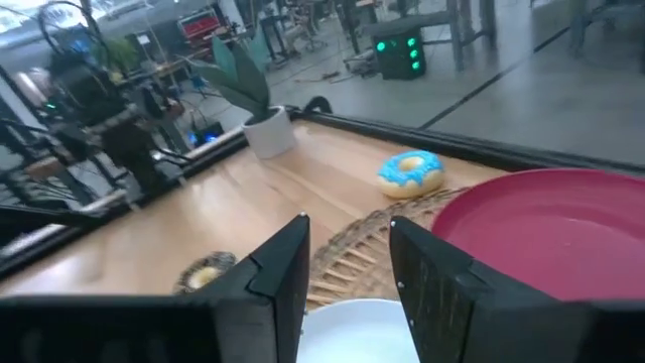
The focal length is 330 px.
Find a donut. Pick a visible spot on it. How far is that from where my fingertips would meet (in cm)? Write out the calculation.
Where the fingertips would meet: at (354, 235), depth ~ 10.9 cm
Donut: at (410, 172), depth ~ 39.6 cm
Forward = object depth - fingertip depth = 39.6 - 10.9 = 28.7 cm
Right of the fingertips ~ 9.6 cm
Down from the fingertips ~ -2.8 cm
Distance = sqrt(forward**2 + right**2 + down**2) = sqrt(28.7**2 + 9.6**2 + (-2.8)**2) = 30.4 cm
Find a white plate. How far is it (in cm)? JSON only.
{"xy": [355, 331], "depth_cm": 24.9}
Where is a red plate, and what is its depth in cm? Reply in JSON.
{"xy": [547, 223], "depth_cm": 28.5}
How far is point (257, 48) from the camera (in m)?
0.629
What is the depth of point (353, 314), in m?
0.254
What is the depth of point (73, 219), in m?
0.642
